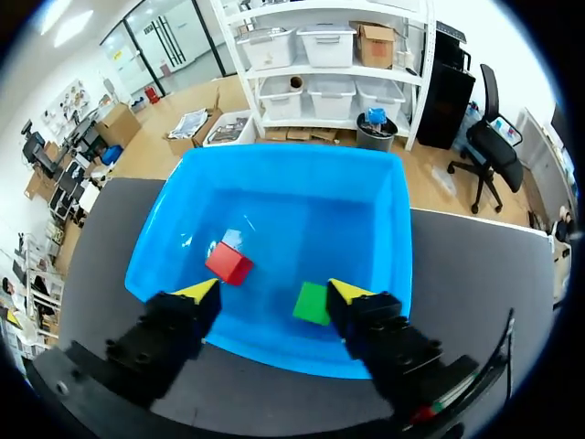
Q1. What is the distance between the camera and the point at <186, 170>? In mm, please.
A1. 203mm

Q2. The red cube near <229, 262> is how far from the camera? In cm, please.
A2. 16.3cm

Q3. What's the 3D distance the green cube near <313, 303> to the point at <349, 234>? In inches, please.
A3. 3.2in

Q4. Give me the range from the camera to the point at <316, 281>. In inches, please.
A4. 6.7in

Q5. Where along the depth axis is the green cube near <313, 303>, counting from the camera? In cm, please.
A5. 13.2cm

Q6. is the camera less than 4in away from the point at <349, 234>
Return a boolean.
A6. False

